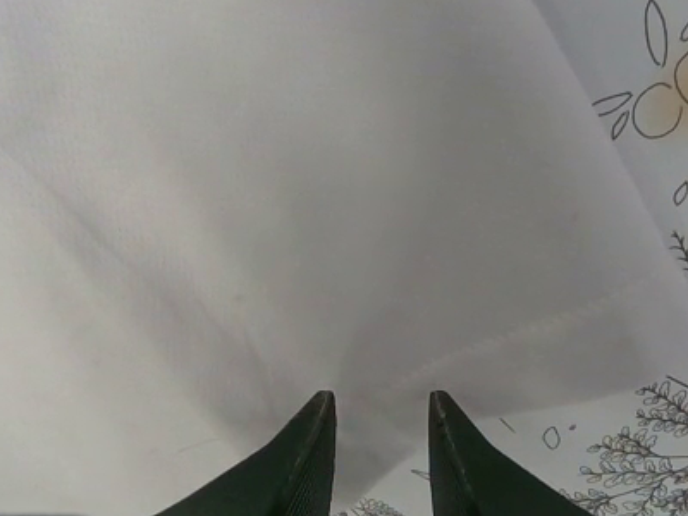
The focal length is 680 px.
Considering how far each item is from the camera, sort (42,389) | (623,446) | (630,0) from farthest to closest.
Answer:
(42,389) > (623,446) > (630,0)

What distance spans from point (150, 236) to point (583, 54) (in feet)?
0.310

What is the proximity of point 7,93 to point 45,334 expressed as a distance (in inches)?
2.31

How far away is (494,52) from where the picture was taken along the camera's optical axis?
0.121 metres

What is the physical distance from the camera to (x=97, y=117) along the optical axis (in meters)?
0.139

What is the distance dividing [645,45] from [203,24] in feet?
0.256

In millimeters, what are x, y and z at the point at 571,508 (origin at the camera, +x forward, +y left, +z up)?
(79, -28, -31)

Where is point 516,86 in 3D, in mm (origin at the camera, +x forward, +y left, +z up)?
(123, -31, 31)

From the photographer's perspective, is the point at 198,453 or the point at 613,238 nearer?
the point at 613,238

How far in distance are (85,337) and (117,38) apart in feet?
0.239

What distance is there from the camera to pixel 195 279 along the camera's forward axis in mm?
153

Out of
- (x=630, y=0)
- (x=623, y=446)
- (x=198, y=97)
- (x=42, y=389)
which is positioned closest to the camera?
(x=630, y=0)

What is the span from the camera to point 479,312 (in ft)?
0.476

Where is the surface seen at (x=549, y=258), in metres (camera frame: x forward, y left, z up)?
(0.137, -0.042, 0.000)

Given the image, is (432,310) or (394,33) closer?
(394,33)

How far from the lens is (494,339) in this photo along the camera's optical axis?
14.7 cm

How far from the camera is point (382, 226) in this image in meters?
0.140

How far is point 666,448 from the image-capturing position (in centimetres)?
15.5

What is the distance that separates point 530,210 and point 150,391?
0.339 ft

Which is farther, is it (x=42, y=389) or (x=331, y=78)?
(x=42, y=389)

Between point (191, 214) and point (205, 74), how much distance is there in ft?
0.097

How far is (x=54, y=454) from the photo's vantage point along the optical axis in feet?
0.620

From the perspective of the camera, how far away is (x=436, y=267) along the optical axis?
14.2 cm
